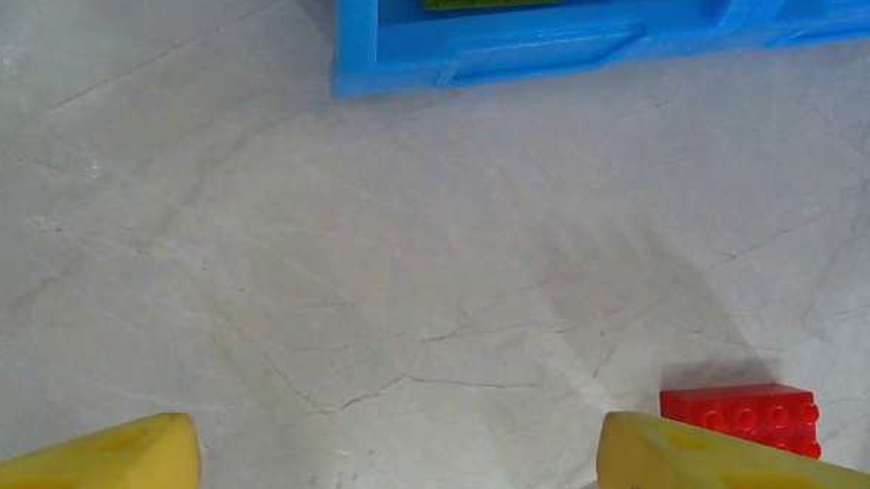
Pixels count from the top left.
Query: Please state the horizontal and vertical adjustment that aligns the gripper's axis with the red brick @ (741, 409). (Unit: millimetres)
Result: right: 148 mm / down: 103 mm
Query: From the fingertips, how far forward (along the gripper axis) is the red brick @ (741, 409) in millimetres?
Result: 115 mm
